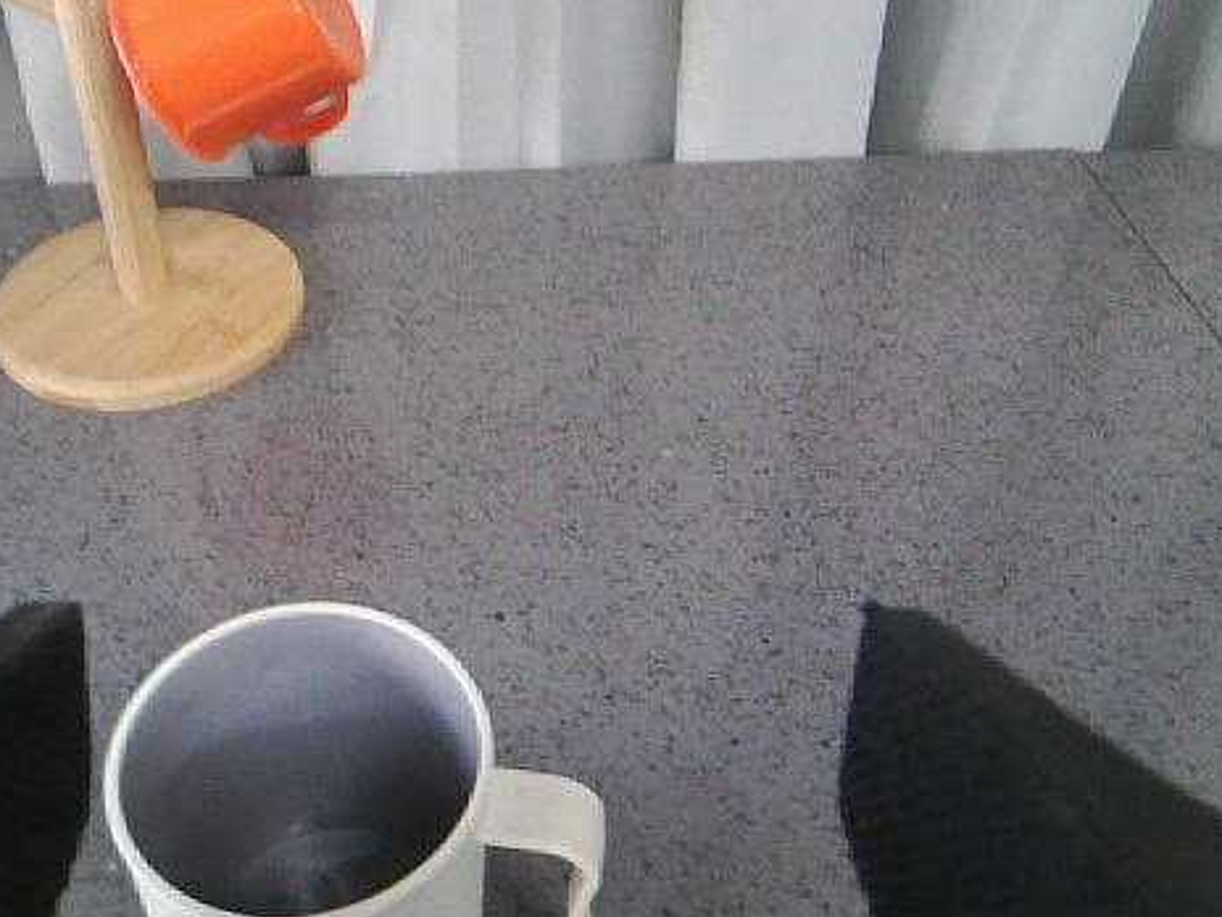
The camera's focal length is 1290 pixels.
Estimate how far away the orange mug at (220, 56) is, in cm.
49.9
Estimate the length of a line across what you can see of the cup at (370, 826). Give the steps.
Actual span ≈ 10.5 cm
Edges: (109, 826), (601, 826)
Span in pixels = 601 − 109 = 492 px
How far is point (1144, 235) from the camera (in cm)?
59.7
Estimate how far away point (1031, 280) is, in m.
0.571
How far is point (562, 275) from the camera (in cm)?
57.9
